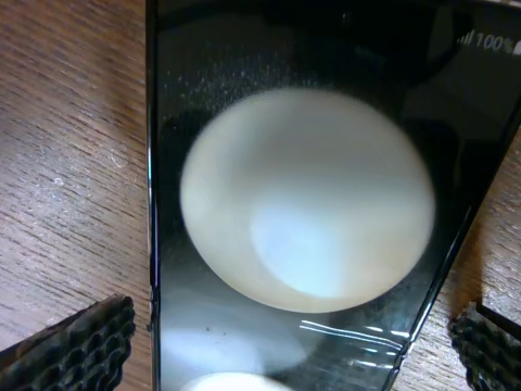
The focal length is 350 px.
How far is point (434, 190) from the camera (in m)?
0.081
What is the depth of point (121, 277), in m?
0.108
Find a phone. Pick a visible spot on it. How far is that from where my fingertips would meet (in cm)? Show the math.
Where the fingertips would meet: at (298, 320), depth ~ 9.5 cm
Phone: at (437, 61), depth ~ 6.9 cm
Ahead = object depth - fingertip depth = 6.9 - 9.5 = -2.6 cm
Right of the fingertips ~ 2.8 cm
Down from the fingertips ~ -6.0 cm
Straight-line distance = sqrt(ahead**2 + right**2 + down**2) = sqrt((-2.6)**2 + 2.8**2 + (-6.0)**2) = 7.1 cm
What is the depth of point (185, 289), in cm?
10.1
